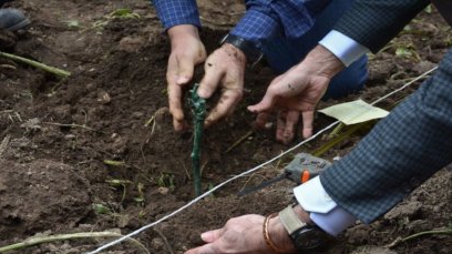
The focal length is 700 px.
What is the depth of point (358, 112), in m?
2.70
